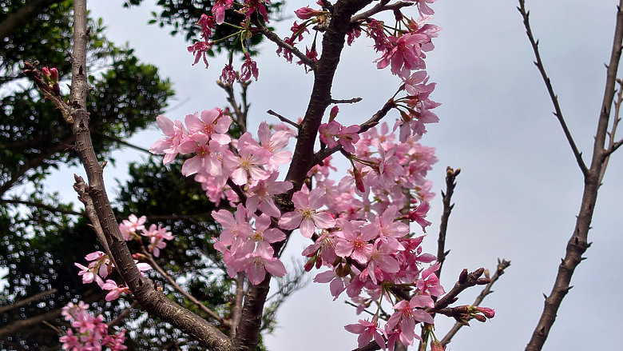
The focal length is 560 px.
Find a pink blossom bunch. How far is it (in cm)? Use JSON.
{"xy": [231, 157], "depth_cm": 32.9}
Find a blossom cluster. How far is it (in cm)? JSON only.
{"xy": [107, 265], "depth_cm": 43.4}
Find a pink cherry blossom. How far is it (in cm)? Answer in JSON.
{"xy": [307, 213], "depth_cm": 35.5}
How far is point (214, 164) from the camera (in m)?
0.33
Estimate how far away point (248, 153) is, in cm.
33.8
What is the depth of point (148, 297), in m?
0.40
